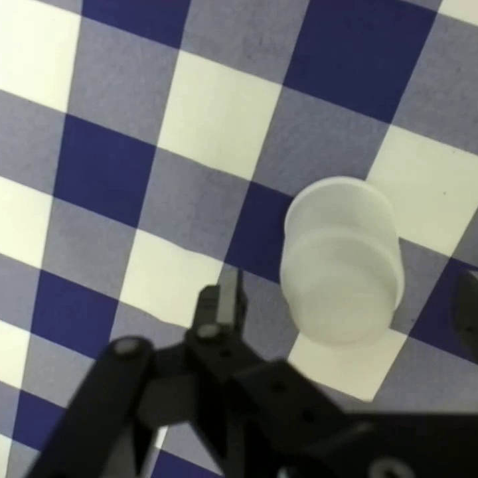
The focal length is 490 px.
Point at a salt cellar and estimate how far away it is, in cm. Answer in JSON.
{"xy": [342, 265], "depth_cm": 13.9}
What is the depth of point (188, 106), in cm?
19.9
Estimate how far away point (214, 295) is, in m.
0.15
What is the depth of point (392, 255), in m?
0.15
